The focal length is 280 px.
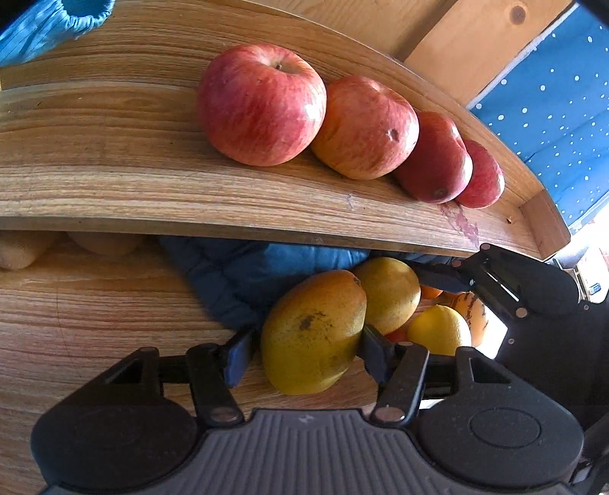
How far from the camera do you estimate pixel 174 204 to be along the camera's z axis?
109 mm

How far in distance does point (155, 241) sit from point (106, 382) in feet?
0.372

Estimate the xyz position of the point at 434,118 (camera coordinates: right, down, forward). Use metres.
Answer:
(0.089, -0.101, 0.163)

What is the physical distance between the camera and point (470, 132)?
0.722 ft

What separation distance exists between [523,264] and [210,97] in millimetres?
201

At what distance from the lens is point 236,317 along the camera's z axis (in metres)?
0.156

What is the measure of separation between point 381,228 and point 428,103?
12.2cm

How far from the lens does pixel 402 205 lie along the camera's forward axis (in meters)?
0.188

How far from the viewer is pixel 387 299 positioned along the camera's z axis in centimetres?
17.1

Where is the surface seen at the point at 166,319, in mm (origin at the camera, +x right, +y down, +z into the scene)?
(-80, 32, 146)

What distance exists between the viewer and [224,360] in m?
0.098

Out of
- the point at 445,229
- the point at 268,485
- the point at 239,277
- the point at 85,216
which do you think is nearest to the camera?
the point at 268,485

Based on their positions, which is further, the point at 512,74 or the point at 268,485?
the point at 512,74

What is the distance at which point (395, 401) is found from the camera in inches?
2.54

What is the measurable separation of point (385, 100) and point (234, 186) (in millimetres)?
91

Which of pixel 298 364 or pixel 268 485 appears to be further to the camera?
pixel 298 364

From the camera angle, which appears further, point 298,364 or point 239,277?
point 239,277

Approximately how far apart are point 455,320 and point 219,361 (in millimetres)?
172

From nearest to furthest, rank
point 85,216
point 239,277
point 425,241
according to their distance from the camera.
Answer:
point 85,216 → point 239,277 → point 425,241

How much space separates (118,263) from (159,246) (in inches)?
1.14

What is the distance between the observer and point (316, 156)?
163 mm

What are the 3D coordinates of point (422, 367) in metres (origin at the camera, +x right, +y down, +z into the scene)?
(0.037, 0.033, 0.082)

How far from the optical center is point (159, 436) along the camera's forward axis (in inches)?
1.88
